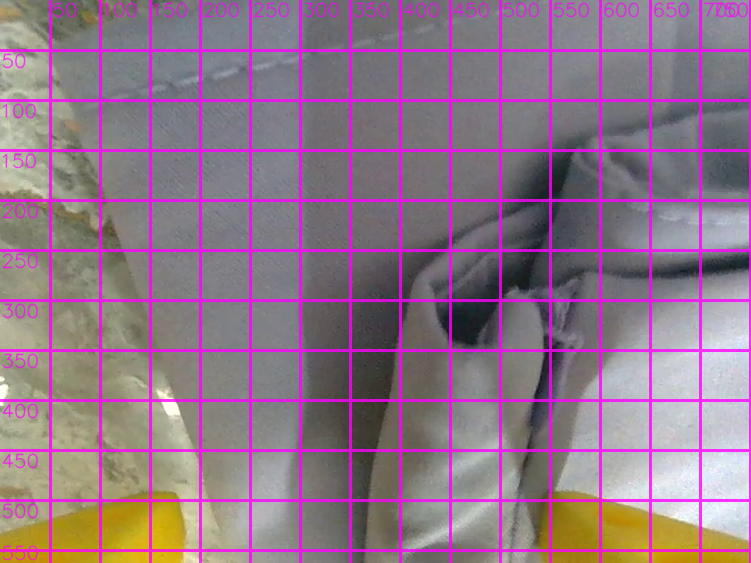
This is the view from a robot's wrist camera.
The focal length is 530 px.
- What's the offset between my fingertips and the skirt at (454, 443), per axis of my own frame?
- In the end effector's own frame, reaching the skirt at (454, 443) takes a move of 1.5 centimetres to the right, 1.9 centimetres up and 0.2 centimetres back.
